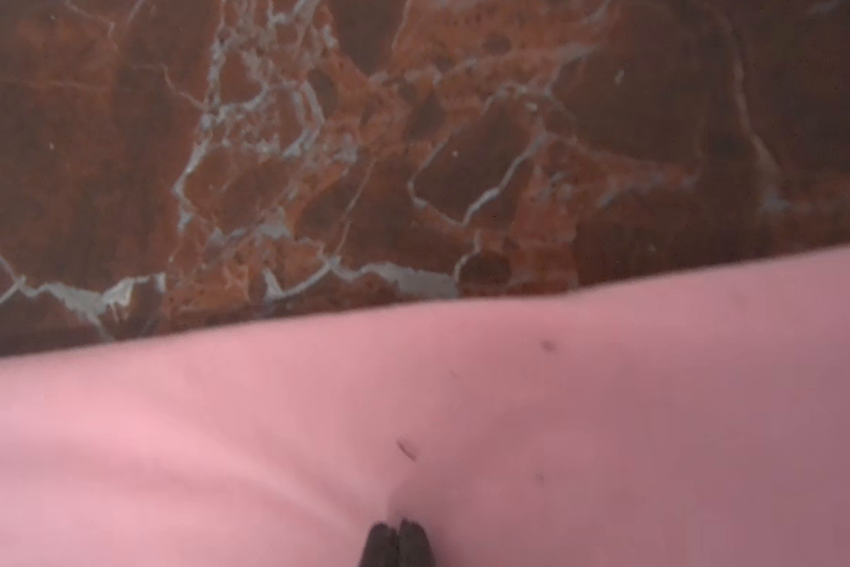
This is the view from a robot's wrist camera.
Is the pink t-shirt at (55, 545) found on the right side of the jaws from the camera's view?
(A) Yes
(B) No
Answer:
B
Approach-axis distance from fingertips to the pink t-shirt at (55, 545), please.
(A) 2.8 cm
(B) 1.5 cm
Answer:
B
